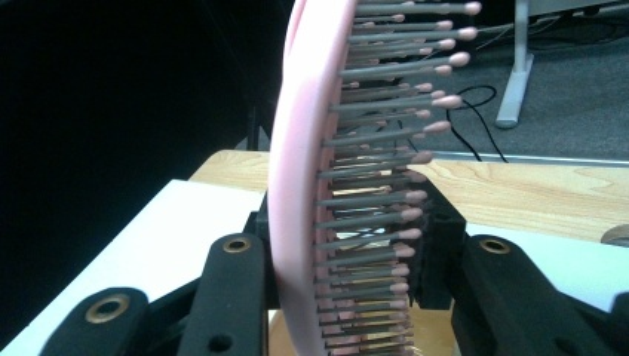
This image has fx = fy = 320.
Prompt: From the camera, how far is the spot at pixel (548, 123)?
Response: The depth of the spot at pixel (548, 123) is 111.8 cm.

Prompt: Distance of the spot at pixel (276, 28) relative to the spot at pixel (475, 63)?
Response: As the crow flies, the spot at pixel (475, 63) to the spot at pixel (276, 28) is 97.4 cm.

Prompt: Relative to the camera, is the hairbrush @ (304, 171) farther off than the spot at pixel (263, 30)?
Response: no

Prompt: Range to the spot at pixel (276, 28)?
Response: From the viewpoint of this photo, the spot at pixel (276, 28) is 133.4 cm away.

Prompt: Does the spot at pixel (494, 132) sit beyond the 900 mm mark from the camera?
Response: yes

